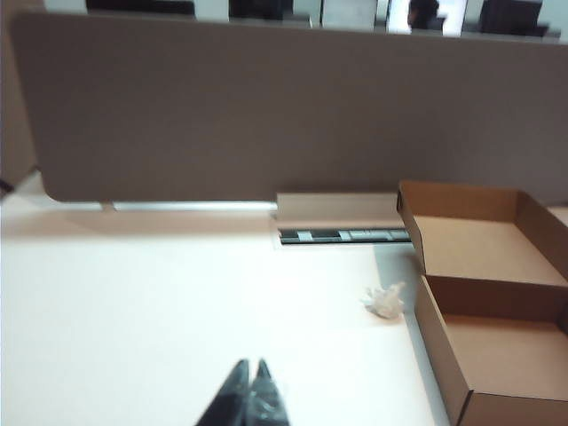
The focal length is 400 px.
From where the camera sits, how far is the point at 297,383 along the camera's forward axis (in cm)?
44.3

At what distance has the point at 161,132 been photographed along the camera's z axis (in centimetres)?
72.3

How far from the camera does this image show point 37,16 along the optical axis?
23.75 inches

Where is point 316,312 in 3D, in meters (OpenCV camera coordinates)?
(0.034, 0.135, 0.550)

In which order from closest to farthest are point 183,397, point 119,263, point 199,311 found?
point 183,397, point 199,311, point 119,263

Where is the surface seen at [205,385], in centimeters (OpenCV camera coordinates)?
(-9.3, 18.5, 43.6)

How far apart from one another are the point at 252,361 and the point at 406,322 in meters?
0.21

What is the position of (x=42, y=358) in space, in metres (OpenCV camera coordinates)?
(-0.282, 0.163, 0.457)

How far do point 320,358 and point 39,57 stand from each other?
62.2 centimetres

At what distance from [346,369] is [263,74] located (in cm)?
48.2

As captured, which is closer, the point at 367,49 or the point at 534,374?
the point at 534,374

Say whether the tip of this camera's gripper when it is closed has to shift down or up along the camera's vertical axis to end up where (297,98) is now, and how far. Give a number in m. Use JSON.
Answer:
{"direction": "up", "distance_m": 0.240}

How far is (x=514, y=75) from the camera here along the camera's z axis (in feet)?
2.36

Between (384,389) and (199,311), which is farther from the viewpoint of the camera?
(199,311)

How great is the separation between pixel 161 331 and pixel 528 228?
57.7cm

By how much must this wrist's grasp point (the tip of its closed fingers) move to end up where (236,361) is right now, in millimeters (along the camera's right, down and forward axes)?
(-54, 133, 372)

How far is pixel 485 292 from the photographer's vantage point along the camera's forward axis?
54.1 cm

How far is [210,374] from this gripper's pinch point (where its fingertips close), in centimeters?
38.9

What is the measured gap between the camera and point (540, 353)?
502 mm

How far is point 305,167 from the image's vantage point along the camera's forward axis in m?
0.78

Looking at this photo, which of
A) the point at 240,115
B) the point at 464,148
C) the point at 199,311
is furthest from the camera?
the point at 464,148

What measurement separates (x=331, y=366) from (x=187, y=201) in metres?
0.46

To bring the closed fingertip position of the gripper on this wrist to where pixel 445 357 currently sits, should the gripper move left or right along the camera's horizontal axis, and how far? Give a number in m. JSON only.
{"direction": "right", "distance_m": 0.174}

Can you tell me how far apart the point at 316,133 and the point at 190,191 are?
0.883ft

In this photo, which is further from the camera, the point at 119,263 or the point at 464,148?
the point at 464,148

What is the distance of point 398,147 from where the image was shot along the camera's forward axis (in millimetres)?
771

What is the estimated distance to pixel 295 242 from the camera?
71.9cm
